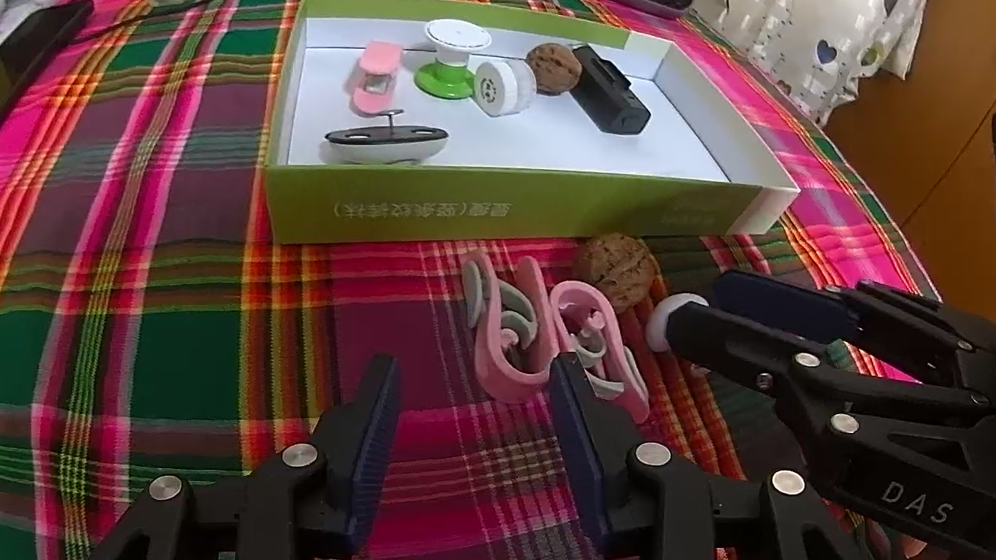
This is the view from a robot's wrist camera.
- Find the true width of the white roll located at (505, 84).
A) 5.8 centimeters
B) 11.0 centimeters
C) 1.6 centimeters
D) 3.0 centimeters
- D
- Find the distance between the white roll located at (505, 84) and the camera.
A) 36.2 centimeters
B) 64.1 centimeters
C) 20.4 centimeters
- C
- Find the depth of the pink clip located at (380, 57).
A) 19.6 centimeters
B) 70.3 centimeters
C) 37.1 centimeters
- A
